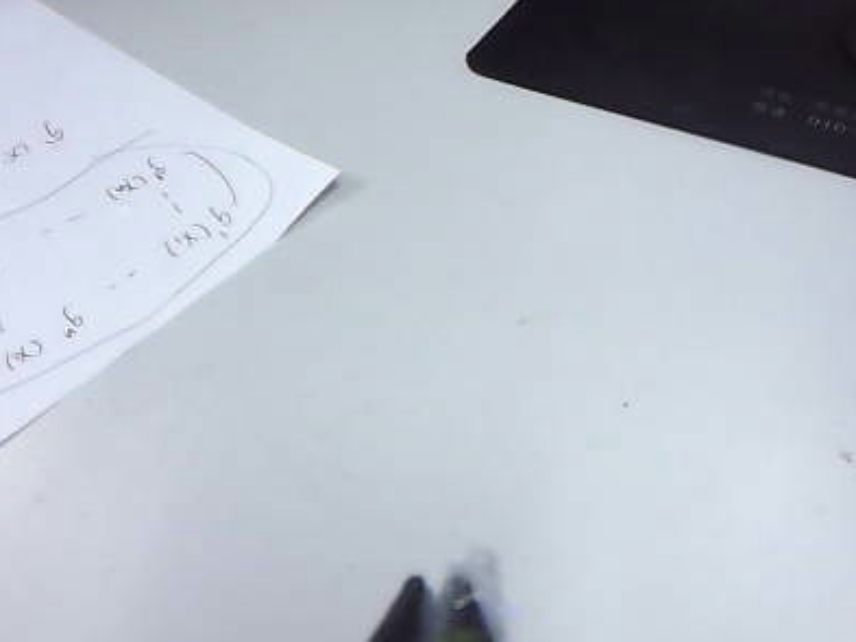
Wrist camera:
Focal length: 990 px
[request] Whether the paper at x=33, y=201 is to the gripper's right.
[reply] No
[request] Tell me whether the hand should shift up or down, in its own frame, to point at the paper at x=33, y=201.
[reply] Down
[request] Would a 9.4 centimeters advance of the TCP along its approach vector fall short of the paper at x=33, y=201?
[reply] Yes
